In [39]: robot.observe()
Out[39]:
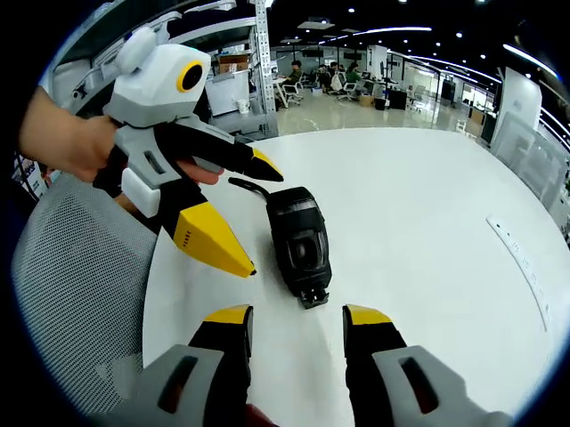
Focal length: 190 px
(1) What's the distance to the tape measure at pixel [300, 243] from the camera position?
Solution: 15.0 centimeters.
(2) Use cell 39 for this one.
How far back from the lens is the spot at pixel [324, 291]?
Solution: 17.2 centimeters.
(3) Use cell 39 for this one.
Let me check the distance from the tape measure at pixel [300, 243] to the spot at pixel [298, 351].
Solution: 10.2 centimeters.
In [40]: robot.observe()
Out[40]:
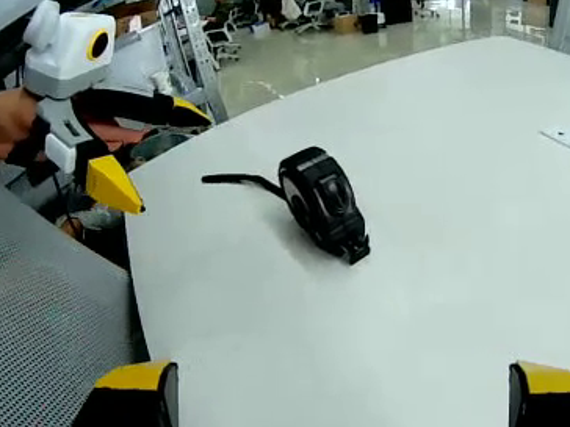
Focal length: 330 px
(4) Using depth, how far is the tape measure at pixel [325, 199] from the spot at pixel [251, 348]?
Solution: 14.0 centimeters.
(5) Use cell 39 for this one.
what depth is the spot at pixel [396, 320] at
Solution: 15.0 centimeters.
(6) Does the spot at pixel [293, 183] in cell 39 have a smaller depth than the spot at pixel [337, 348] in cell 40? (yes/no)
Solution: No.
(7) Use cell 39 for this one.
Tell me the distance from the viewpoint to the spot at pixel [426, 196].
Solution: 27.7 centimeters.
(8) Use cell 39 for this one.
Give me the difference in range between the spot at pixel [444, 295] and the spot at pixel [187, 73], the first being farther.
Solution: 7.0 centimeters.
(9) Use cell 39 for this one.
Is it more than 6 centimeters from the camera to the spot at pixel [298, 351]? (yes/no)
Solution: Yes.
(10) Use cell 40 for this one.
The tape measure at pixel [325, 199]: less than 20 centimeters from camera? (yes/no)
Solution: No.
